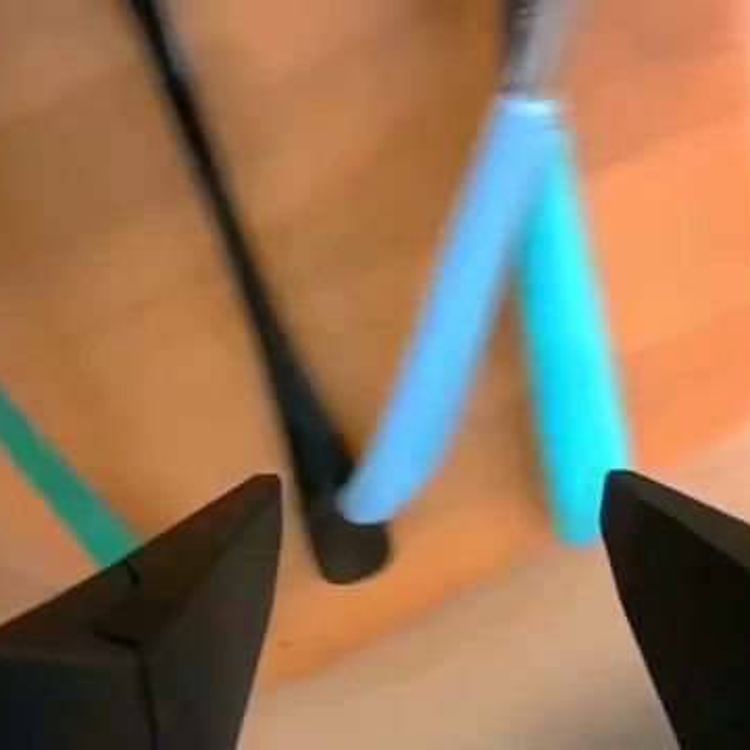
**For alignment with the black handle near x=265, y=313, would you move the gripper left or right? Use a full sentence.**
The black handle near x=265, y=313 lies to the gripper's left.

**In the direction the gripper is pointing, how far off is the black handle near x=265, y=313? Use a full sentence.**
Along the tool axis, the black handle near x=265, y=313 sits beyond the tool tip by 1.7 centimeters.

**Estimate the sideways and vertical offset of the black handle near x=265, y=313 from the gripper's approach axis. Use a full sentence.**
In the end effector's frame, pointing the fingers straight at the black handle near x=265, y=313 calls for a shift of 3.1 centimeters to the left and 2.6 centimeters up.

